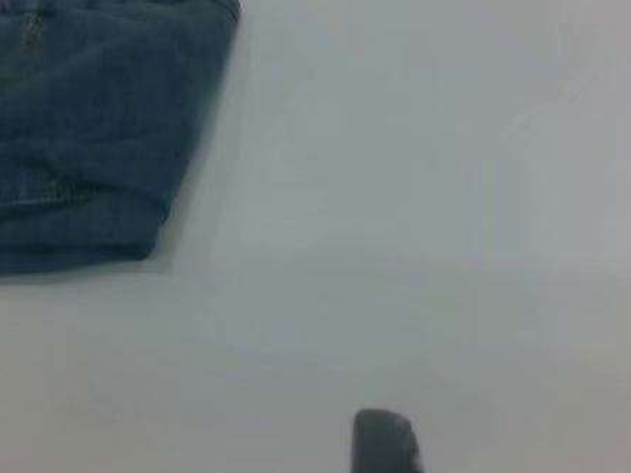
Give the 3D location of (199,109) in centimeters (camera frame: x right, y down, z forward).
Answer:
(-7.1, -7.9, 53.3)

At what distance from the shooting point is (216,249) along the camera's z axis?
48.6 cm

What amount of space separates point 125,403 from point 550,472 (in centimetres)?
20.6

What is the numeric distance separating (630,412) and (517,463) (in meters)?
0.060

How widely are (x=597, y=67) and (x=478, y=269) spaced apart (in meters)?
0.162

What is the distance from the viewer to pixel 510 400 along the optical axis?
16.78 inches

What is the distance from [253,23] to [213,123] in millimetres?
88

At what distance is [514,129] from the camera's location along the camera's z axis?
518mm

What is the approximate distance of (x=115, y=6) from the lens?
580 mm

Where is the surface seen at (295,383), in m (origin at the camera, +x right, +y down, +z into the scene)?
(-0.010, 0.074, 0.438)

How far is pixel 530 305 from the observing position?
1.492ft

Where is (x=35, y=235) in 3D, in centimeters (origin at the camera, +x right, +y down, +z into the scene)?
(-15.5, -0.1, 47.3)

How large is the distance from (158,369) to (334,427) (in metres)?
0.096

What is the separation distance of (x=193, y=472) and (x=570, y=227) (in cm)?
23.6

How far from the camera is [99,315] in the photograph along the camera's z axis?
0.466 metres

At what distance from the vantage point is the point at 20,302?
0.474m

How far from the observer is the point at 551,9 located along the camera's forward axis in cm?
56.9

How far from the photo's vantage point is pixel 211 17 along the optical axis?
1.861 feet
